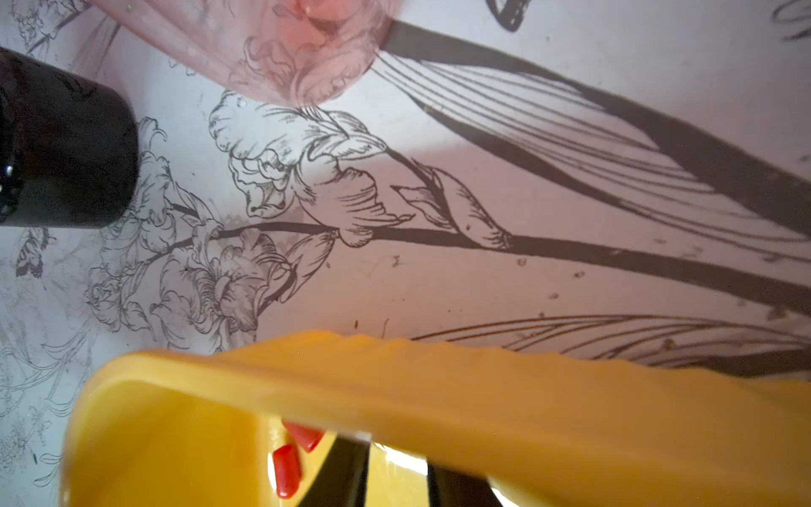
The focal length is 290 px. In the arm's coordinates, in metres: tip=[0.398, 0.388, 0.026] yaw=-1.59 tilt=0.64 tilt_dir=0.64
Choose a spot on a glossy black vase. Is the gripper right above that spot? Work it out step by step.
Glossy black vase: pixel (69, 131)
Where the gripper would land: (415, 392)
Error right in the picture ≈ -0.190 m
Error up in the picture ≈ 0.110 m
Picture right, in the arm's axes = (cos(yaw), sin(yaw)) = (cos(-1.59), sin(-1.59)) = (-0.019, -1.000)
Picture up, in the arm's axes = (-sin(yaw), cos(yaw)) = (1.000, -0.019)
Move = error right * picture right + error up * picture up = -0.190 * (-0.019, -1.000) + 0.110 * (1.000, -0.019) = (0.114, 0.188) m
New position = tip + move = (0.398, 0.388) + (0.114, 0.188) = (0.512, 0.576) m
Distance to move = sqrt(0.114^2 + 0.188^2) = 0.220 m
Lined up (within 0.02 m)? 0.220 >= 0.02, so no
